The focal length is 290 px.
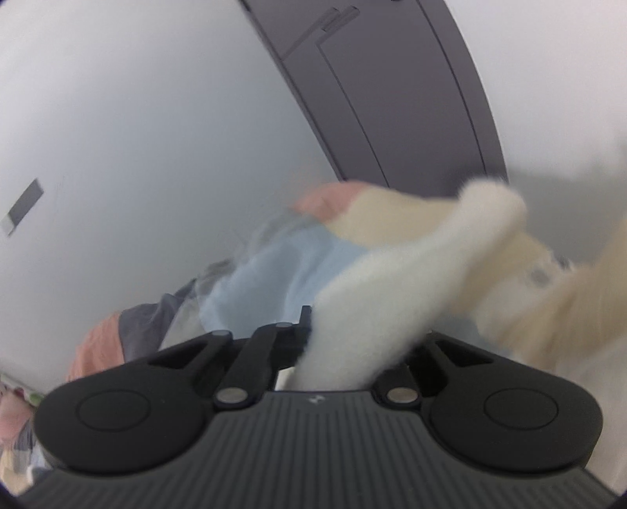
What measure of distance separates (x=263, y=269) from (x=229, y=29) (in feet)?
4.76

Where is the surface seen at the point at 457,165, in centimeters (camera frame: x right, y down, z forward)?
(41.0, -22.2, 77.5)

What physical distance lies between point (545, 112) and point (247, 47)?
1.34 meters

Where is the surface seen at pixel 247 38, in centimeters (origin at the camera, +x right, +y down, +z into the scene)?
(-35.6, -102.5, 119.7)

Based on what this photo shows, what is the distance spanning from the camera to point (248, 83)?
1.27 meters

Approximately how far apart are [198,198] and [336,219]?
1.16m

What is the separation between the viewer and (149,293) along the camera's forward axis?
1287 millimetres

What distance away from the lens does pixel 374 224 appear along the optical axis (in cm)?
27.6

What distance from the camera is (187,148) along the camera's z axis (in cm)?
122.7

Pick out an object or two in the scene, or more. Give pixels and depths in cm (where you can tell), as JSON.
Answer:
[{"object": "grey cabinet", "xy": [392, 90], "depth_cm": 79.8}, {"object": "sweater", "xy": [392, 282]}]

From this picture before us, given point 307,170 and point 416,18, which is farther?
point 307,170

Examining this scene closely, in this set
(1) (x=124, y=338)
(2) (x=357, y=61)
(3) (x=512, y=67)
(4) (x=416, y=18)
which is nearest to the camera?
(1) (x=124, y=338)

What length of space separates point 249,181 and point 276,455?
4.679 ft

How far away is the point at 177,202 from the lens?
126.5 cm

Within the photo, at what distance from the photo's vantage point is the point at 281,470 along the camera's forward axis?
0.04 meters

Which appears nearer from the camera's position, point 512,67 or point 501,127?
point 512,67

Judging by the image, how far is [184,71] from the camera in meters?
1.12

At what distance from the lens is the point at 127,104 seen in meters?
1.05
